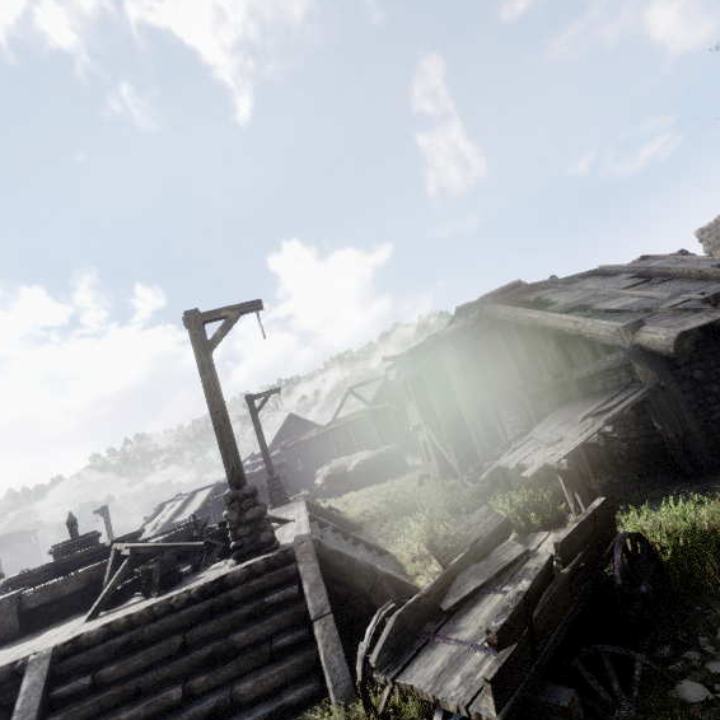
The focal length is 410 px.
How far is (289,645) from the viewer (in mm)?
5577

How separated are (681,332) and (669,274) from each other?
575 centimetres

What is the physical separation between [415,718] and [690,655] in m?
2.62

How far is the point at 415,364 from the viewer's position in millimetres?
16308

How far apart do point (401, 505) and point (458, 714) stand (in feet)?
34.9

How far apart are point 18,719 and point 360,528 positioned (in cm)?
1021

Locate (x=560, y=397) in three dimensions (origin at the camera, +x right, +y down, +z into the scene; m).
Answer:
(5.86, 1.09, 11.67)

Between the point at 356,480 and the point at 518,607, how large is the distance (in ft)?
79.7

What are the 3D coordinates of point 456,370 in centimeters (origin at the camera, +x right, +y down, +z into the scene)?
(315, 35, 1314)

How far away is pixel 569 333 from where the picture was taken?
10432mm

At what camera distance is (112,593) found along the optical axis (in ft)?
24.9

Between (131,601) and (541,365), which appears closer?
(131,601)

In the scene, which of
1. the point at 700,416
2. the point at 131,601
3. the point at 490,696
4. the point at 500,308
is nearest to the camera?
the point at 490,696

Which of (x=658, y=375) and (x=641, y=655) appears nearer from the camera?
(x=641, y=655)

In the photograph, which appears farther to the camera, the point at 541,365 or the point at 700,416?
the point at 541,365

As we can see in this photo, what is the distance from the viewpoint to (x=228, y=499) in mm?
7290

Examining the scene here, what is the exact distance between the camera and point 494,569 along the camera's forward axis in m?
5.07

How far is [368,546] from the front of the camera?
10236 mm

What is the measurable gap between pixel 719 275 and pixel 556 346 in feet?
16.0

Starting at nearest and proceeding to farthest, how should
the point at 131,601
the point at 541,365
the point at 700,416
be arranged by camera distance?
the point at 131,601 < the point at 700,416 < the point at 541,365

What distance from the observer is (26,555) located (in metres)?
61.2

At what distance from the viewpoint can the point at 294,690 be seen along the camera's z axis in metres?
5.16

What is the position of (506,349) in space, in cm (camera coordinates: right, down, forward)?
(496, -36, 1347)
